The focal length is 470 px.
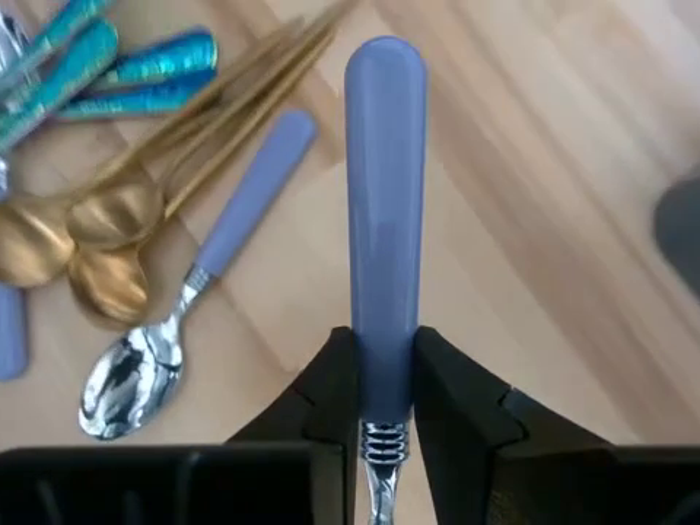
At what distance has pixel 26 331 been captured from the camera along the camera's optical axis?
0.694ft

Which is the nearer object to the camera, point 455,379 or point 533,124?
point 455,379

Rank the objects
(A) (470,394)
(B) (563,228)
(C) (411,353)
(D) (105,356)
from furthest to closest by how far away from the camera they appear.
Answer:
(B) (563,228), (D) (105,356), (C) (411,353), (A) (470,394)

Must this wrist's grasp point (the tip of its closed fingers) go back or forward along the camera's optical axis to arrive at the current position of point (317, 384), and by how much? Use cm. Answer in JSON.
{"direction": "back", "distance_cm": 3.4}

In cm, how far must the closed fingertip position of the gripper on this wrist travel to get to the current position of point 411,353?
1.0

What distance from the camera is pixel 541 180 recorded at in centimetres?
22.1

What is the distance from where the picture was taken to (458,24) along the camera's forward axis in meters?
0.23

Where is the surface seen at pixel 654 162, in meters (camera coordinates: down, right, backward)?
(-0.047, 0.143, -0.223)

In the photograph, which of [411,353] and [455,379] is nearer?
[455,379]

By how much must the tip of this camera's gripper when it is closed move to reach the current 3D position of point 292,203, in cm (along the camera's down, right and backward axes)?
(-4.6, -3.6, -11.0)

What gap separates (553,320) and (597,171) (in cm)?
7.3

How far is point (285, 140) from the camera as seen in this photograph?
21.8 cm

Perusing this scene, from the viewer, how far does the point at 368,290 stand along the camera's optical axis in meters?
0.10

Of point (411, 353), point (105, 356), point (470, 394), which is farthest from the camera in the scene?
point (105, 356)

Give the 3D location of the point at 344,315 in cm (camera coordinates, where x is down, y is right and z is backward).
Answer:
(2.4, -0.2, -21.4)

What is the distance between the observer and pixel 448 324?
21.5 cm

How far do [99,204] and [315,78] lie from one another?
0.373ft

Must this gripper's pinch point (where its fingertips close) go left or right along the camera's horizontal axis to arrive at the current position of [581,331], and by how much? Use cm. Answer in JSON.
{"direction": "right", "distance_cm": 9.5}

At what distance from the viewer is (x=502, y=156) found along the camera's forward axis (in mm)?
222

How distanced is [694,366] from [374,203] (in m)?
0.20

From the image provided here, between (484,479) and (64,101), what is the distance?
9.38 inches

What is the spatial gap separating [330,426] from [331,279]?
154 millimetres

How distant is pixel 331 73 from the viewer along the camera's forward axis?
225 mm

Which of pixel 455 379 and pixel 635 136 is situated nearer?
pixel 455 379

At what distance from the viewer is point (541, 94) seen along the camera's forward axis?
0.740 feet

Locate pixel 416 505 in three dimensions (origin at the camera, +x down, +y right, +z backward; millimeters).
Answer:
(107, 29, -207)

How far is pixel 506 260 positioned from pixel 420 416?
5.56 inches
